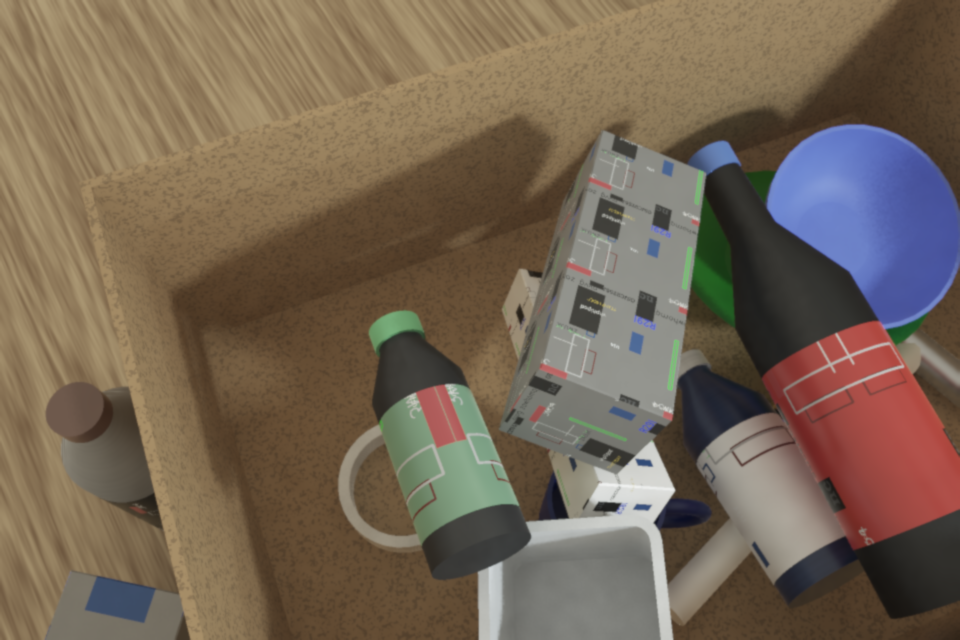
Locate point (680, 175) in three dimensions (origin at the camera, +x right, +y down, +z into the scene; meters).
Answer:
(0.121, -0.087, 0.518)

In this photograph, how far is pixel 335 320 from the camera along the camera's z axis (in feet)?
2.23

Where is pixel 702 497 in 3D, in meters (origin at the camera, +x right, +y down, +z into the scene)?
(0.162, 0.129, 0.623)

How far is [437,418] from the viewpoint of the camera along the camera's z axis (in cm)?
43.7

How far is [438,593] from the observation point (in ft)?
1.96

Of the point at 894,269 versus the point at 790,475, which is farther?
the point at 894,269

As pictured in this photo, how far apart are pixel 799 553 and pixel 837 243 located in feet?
0.84

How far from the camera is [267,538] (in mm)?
611

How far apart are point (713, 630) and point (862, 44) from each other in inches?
17.76

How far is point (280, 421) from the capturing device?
0.65 metres

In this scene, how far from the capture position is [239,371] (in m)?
0.66

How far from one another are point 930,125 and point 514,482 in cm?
43.2

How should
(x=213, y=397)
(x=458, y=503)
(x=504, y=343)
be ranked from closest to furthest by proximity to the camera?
(x=458, y=503), (x=213, y=397), (x=504, y=343)

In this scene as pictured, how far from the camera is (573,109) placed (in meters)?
0.59

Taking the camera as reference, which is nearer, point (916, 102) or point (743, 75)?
point (743, 75)

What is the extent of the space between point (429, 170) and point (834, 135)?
0.30 meters

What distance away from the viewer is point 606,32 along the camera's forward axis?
52.7 centimetres
